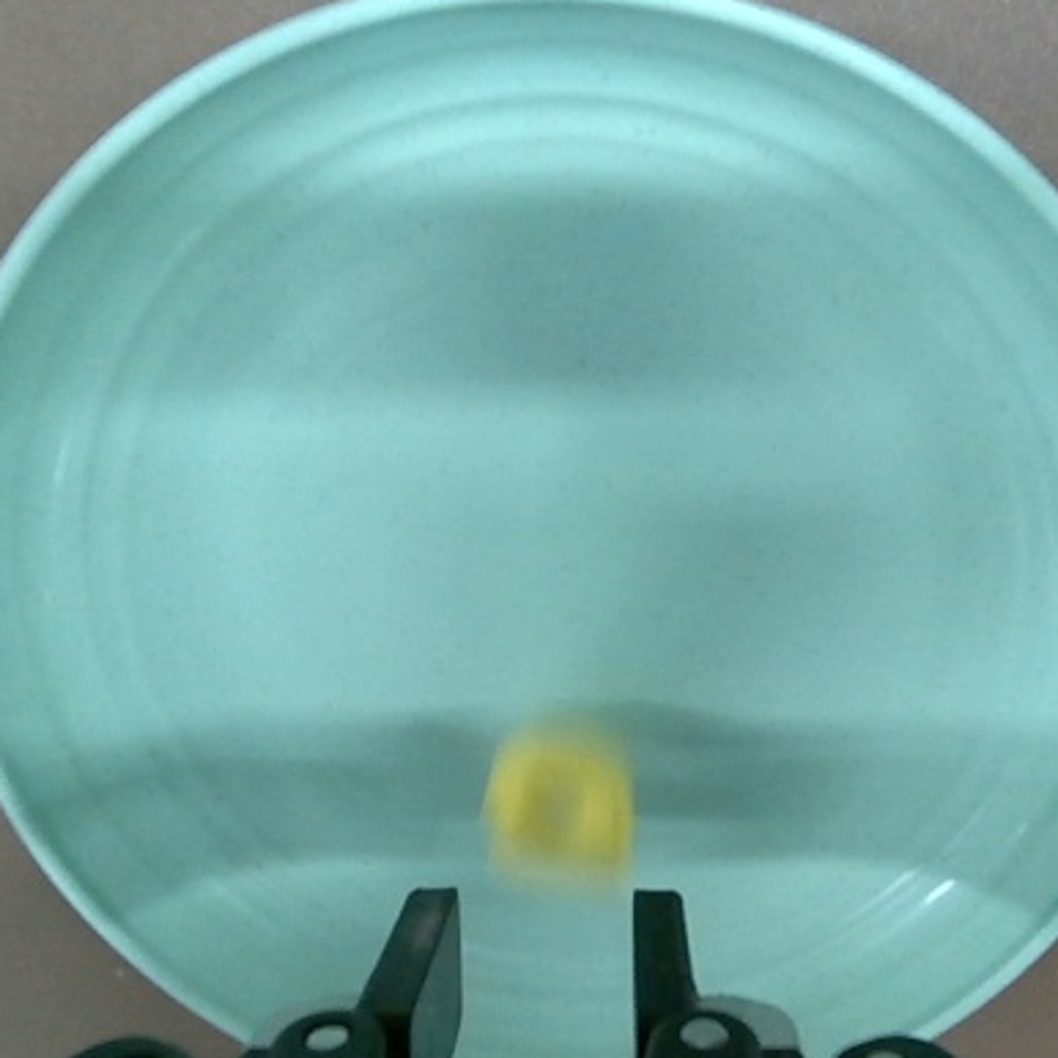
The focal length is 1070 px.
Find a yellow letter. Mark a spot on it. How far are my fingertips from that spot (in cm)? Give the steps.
Where the fingertips would meet: at (542, 950), depth ≈ 16.4 cm
Yellow letter: at (555, 801), depth ≈ 19.9 cm
Ahead = object depth − fingertip depth = 19.9 − 16.4 = 3.5 cm
Right of the fingertips ≈ 0.0 cm
Down from the fingertips ≈ -1.5 cm
Distance = √(ahead² + right² + down²) = √(3.5² + 0.0² + (-1.5)²) = 3.8 cm
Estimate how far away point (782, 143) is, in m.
0.151
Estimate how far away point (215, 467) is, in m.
0.180
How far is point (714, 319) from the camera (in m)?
0.169
